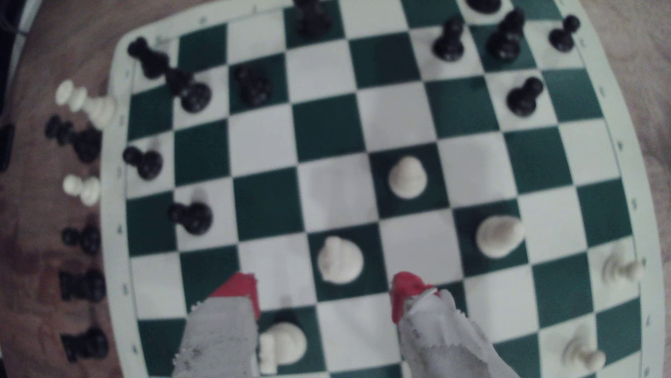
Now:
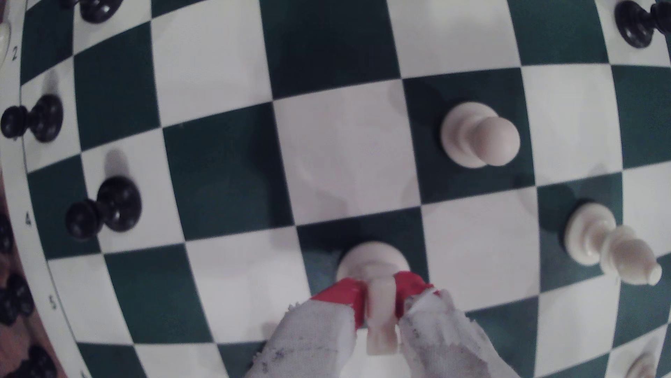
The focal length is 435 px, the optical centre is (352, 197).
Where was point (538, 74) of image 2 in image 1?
[448, 144]
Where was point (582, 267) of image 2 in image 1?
[494, 262]
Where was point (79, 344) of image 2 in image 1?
[139, 321]
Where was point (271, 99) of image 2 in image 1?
[296, 163]
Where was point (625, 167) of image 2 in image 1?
[519, 194]
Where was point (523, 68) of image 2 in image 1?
[438, 141]
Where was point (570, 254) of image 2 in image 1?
[481, 250]
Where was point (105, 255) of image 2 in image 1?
[180, 253]
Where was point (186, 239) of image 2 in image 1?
[239, 241]
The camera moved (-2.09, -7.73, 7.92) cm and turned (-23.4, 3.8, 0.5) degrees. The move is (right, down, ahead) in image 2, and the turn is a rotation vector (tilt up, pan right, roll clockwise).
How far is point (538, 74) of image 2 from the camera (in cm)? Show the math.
Match in image 1: (448, 144)
Lens distortion: too large to triangulate
Depth ≈ 11.6 cm
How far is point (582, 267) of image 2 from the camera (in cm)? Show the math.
Match in image 1: (494, 262)
Lens distortion: too large to triangulate
Depth ≈ 12.7 cm
